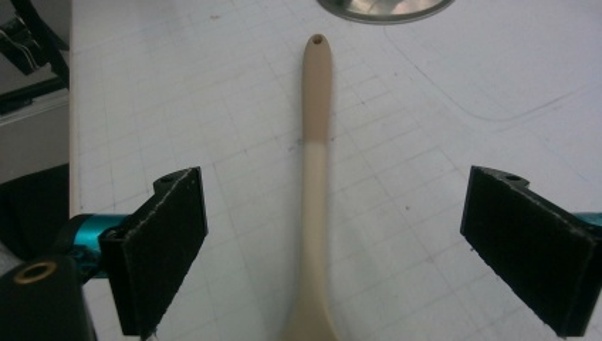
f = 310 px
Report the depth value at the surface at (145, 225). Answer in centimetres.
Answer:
6.8 cm
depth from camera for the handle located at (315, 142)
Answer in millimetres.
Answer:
211 mm
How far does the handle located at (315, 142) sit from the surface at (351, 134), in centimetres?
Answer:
2.6 cm
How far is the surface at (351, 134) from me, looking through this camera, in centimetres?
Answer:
21.6 cm
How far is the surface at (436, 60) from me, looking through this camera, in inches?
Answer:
9.7 in
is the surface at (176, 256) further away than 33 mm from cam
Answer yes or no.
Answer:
Yes
